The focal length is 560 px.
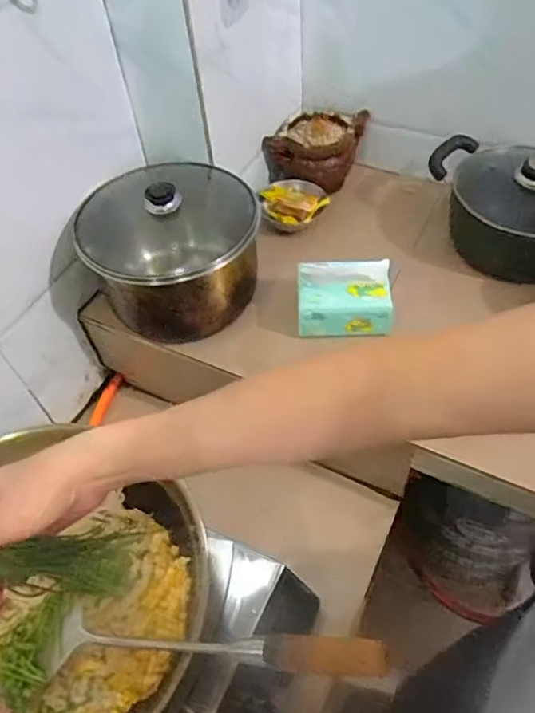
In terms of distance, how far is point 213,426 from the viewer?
1.238ft

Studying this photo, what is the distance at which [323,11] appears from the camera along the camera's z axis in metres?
0.821

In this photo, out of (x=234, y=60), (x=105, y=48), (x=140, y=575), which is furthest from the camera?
(x=234, y=60)

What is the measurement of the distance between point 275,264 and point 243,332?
0.143 m

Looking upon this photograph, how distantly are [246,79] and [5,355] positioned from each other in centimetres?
49.5

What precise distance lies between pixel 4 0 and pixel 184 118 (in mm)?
246

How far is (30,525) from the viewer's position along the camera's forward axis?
0.364 metres

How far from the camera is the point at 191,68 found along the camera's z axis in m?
0.667

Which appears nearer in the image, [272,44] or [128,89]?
[128,89]

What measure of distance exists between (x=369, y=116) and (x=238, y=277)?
42.2 cm

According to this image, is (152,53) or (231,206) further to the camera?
(231,206)

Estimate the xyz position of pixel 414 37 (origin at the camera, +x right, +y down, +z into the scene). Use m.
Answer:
(0.220, -0.475, 0.829)

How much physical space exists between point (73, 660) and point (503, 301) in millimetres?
680

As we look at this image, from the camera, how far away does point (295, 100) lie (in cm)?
92.0

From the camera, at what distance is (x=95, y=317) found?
2.556ft

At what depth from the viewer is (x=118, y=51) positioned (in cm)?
66.8

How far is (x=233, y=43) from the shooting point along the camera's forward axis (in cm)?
71.4

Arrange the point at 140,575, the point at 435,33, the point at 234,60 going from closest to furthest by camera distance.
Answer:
1. the point at 140,575
2. the point at 234,60
3. the point at 435,33

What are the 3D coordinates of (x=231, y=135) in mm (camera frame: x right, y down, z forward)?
(-53, -330, 828)

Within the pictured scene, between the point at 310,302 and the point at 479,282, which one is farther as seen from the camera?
the point at 479,282

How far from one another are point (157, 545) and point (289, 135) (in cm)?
65.0

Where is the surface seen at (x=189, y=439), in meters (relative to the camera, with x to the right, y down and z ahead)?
(-0.053, 0.057, 0.381)

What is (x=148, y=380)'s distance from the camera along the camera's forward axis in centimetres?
86.9
